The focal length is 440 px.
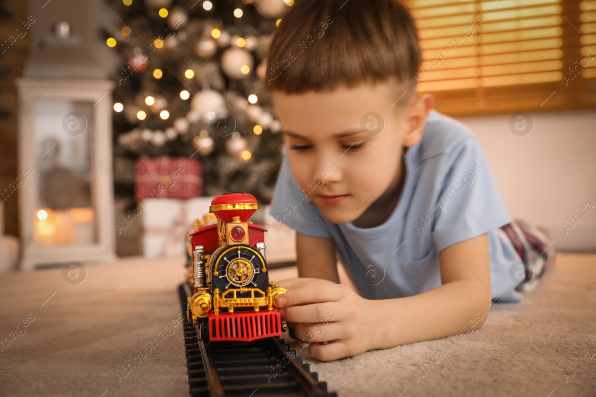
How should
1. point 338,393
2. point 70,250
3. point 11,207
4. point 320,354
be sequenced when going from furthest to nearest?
1. point 11,207
2. point 70,250
3. point 320,354
4. point 338,393

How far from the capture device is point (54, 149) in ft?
8.07

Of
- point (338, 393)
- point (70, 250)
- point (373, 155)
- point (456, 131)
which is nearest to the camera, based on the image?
point (338, 393)

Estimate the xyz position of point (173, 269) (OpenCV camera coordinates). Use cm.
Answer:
(-58, 33, 204)

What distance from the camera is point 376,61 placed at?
0.77 metres

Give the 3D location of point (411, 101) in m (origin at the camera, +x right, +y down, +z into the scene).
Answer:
(0.22, -0.19, 0.85)

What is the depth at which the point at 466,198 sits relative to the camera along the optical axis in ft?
2.88

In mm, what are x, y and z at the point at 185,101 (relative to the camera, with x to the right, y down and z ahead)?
(-725, -625, 2816)

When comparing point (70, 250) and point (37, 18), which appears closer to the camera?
point (70, 250)

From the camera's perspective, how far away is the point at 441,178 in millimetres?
896

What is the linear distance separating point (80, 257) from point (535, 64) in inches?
115

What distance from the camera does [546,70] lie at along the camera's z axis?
2688 millimetres

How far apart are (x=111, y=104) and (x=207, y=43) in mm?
715

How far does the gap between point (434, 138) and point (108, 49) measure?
3127 mm

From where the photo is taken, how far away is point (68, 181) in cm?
247

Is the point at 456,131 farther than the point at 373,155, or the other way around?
the point at 456,131

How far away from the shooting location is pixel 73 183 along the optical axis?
248cm

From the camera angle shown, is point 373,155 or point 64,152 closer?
point 373,155

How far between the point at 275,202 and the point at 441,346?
0.61 metres

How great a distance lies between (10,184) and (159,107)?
1199mm

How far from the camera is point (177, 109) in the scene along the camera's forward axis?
2.74 m

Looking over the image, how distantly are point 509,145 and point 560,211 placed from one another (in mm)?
496

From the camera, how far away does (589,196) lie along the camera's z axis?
259 centimetres
